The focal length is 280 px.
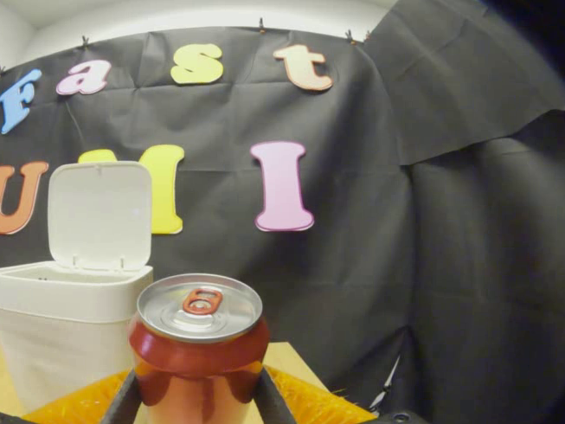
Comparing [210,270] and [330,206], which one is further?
[330,206]

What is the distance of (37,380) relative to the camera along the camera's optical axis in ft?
0.56

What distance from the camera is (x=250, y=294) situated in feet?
0.39

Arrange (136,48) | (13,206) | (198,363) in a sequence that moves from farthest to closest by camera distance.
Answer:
(136,48), (13,206), (198,363)

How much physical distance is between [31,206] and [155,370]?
3.134 feet

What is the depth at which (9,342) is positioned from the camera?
0.550ft

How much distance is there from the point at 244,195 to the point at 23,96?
109.8 cm

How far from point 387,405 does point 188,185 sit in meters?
1.14

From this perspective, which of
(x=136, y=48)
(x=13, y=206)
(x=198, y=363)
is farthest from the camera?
(x=136, y=48)

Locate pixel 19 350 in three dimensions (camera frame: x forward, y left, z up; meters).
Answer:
(0.171, 0.301, -0.183)

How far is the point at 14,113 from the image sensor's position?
671 mm

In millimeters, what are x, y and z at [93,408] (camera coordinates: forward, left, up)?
(62, 69, -89)

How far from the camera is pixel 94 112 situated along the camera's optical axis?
767 millimetres

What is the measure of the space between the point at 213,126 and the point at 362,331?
2.890 ft

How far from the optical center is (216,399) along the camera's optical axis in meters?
0.09

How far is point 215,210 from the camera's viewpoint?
0.78 metres

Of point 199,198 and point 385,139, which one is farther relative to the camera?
point 385,139

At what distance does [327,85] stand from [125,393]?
3.476ft

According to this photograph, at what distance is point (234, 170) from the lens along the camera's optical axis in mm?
813

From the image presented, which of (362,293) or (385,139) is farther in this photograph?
(385,139)

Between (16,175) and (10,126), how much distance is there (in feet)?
0.97

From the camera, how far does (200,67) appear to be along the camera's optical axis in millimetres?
879

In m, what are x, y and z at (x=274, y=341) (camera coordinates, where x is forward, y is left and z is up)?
(0.751, 0.003, -0.436)
